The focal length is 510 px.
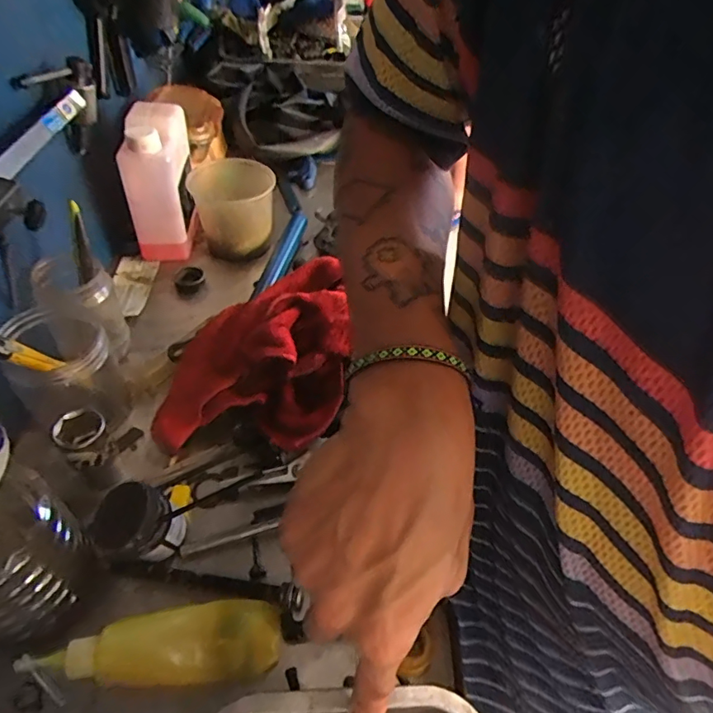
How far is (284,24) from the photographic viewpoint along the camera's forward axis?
1127 millimetres

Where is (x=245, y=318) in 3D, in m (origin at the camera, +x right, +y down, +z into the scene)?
(-0.117, -0.040, 0.536)

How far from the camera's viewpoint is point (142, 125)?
0.612 metres

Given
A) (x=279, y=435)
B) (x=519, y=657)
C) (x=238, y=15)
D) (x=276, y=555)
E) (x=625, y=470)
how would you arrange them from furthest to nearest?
(x=238, y=15) > (x=279, y=435) > (x=276, y=555) > (x=519, y=657) > (x=625, y=470)

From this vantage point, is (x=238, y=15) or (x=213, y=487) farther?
(x=238, y=15)

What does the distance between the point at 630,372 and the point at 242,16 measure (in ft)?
4.274

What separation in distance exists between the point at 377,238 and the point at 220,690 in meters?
0.351

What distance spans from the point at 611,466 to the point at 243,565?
1.068ft

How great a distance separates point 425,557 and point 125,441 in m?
0.399

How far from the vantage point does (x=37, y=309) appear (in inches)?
19.30

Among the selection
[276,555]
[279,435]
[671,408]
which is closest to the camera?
[671,408]

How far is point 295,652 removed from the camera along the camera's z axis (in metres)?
0.397

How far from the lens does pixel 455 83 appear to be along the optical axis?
11.12 inches

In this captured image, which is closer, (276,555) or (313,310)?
(276,555)

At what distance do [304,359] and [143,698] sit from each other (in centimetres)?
30.0

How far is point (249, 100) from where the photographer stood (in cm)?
99.1

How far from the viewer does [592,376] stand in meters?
0.219

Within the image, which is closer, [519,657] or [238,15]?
[519,657]

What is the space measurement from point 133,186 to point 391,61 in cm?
44.5

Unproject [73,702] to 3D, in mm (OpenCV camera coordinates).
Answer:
(-208, 255, 375)

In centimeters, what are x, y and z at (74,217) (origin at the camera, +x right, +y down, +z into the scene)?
(-27.8, -13.7, 50.2)

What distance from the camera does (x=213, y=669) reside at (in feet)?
1.248

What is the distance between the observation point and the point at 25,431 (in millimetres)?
519
